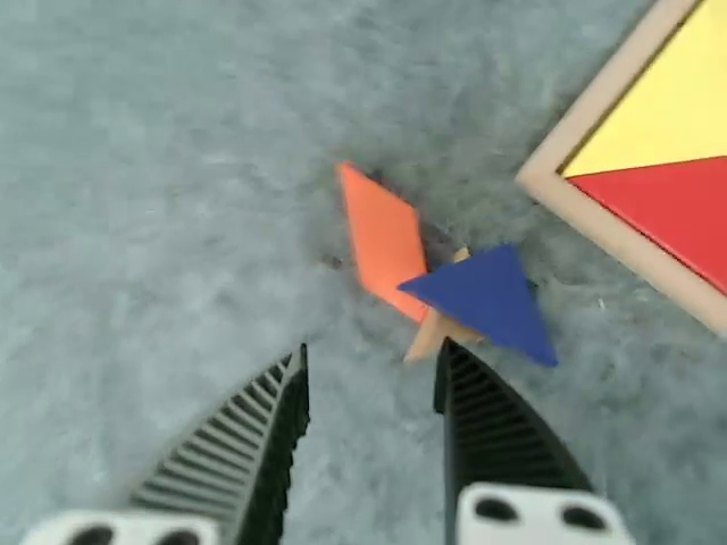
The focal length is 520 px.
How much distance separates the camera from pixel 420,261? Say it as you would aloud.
Eighteen centimetres
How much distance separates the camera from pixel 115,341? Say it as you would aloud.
Twenty-one centimetres
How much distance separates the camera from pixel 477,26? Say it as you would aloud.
Nineteen centimetres
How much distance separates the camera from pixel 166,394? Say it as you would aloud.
Twenty centimetres
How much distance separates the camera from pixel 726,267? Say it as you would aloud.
Seventeen centimetres
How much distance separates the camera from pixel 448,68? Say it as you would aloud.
Nineteen centimetres
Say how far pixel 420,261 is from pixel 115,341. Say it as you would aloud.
Twelve centimetres
